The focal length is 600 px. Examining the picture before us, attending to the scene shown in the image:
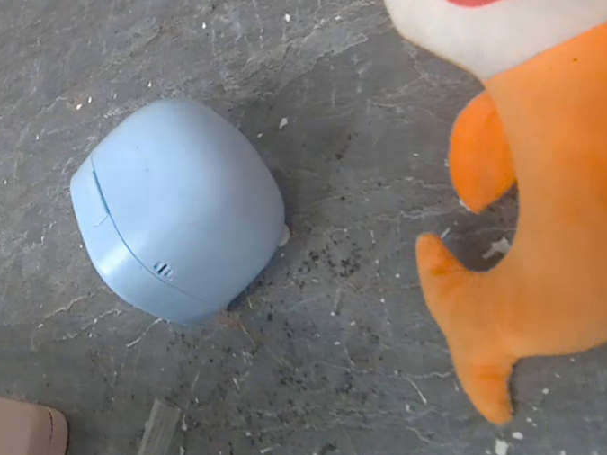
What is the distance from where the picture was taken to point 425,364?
0.292 meters

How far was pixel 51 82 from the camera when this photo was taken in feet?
1.728

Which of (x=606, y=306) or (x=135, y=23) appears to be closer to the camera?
(x=606, y=306)

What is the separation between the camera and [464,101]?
1.034ft

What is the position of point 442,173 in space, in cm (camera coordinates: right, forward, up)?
(5.9, 31.2, 2.5)

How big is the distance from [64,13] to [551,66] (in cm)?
47.3

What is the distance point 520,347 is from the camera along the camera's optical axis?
0.257 metres

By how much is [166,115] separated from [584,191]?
6.63 inches

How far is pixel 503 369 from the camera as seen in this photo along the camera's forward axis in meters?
0.266

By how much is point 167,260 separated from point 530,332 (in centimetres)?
14.1

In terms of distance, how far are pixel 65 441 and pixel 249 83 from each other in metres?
0.249

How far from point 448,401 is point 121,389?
194 mm

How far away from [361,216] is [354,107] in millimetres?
58

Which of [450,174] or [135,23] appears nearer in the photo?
[450,174]

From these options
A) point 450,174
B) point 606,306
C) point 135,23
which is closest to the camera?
point 606,306

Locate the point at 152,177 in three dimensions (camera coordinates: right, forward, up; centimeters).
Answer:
(-7.1, 27.5, 2.1)

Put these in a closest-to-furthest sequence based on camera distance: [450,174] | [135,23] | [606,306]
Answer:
1. [606,306]
2. [450,174]
3. [135,23]

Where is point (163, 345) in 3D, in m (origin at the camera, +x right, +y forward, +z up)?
(-0.087, 0.368, -0.067)

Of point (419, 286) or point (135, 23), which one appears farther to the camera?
point (135, 23)

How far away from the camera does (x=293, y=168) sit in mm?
355

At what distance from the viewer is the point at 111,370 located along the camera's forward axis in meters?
0.384

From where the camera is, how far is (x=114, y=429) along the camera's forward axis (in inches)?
14.54

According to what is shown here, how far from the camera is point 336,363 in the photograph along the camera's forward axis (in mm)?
311
